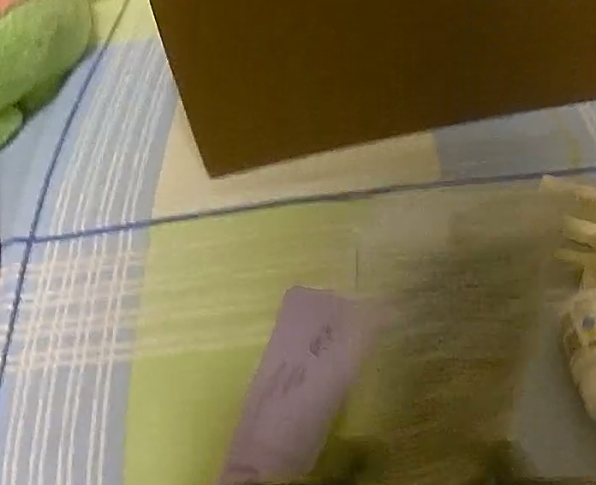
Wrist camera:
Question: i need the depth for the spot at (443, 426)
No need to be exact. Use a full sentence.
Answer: The camera sees the spot at (443, 426) at a depth of 5 in.

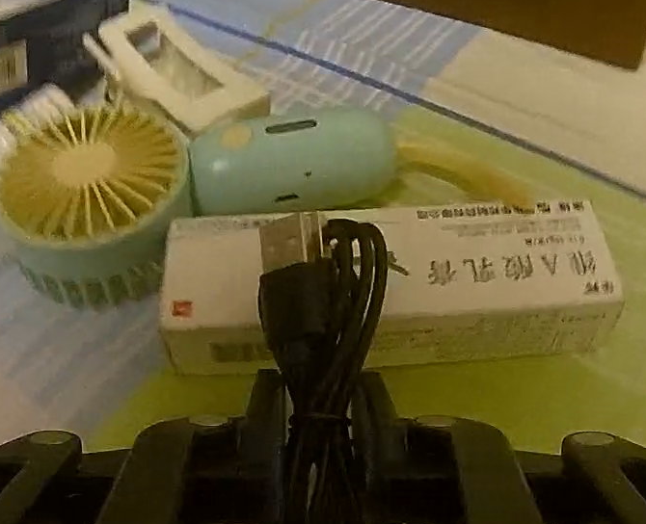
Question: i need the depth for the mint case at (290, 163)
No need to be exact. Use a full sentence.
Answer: The camera sees the mint case at (290, 163) at a depth of 9 in.

